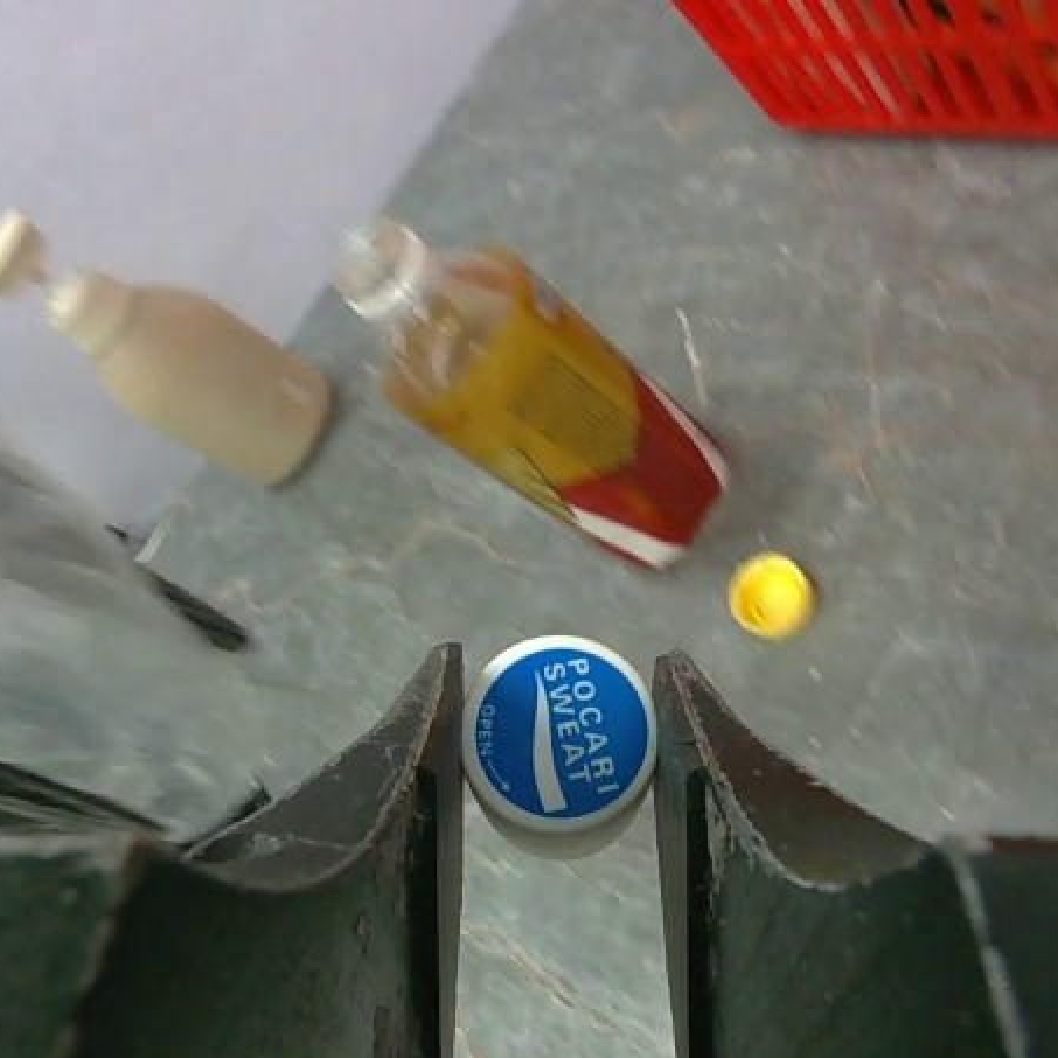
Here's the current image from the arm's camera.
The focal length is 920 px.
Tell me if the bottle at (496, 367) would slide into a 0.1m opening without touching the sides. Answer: yes
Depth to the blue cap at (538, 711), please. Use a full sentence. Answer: The camera sees the blue cap at (538, 711) at a depth of 0.115m.
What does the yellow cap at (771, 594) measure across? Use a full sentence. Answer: A gripper closing on the yellow cap at (771, 594) needs an opening of about 0.034m.
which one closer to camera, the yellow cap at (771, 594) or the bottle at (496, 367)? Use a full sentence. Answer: Between the bottle at (496, 367) and the yellow cap at (771, 594), the nearer to the camera turns out to be the bottle.
